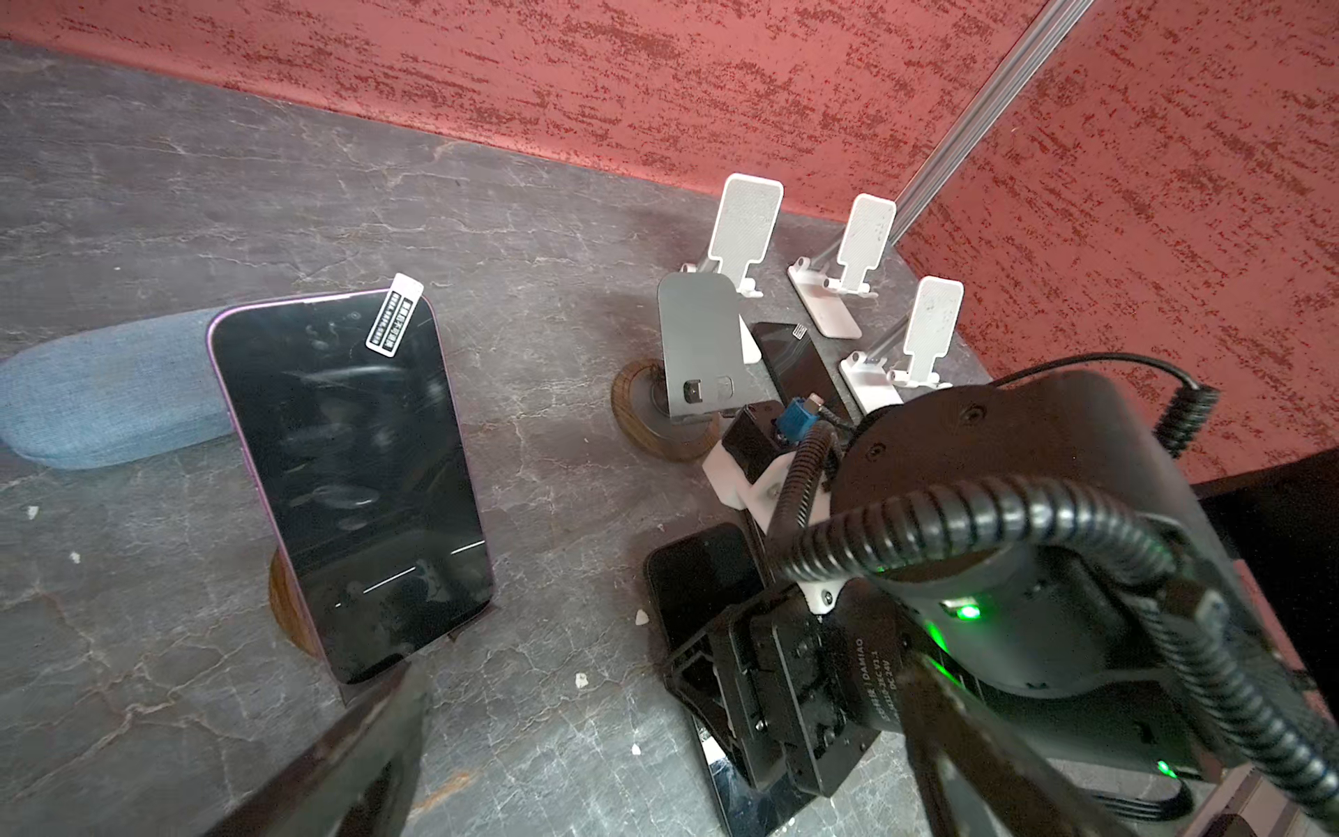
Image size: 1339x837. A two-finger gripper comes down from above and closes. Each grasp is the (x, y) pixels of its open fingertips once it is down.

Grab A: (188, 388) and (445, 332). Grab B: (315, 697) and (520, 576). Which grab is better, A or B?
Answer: A

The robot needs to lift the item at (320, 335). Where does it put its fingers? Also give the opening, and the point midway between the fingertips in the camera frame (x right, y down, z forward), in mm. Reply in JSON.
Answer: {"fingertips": [[205, 418], [460, 373]], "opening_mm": 84, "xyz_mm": [-123, -8, 184]}

